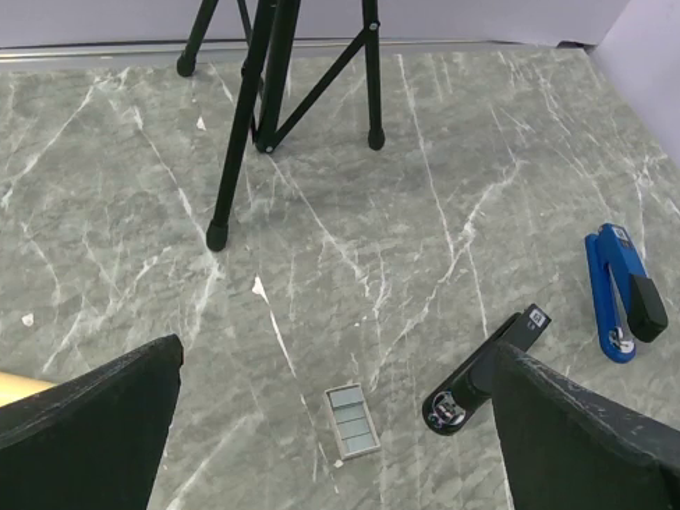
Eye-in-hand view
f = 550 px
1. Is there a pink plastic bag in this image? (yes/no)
no
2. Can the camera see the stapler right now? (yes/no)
yes
